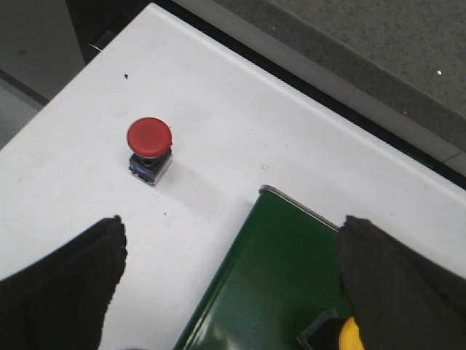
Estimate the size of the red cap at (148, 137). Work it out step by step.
Physical size ≈ 3.6 cm
Opposite edges: (127, 137), (171, 137)
Size in the image = 171 - 127 = 44 px
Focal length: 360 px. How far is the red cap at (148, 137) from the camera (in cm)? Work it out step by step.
Distance = focal length · physical size / size in the image = 360 · 3.6 / 44 = 29.5 cm
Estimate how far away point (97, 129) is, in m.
0.380
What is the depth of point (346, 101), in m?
0.434
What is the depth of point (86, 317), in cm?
8.9
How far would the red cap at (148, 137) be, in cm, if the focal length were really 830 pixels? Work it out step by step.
Distance = focal length · physical size / size in the image = 830 · 3.6 / 44 = 67.9 cm
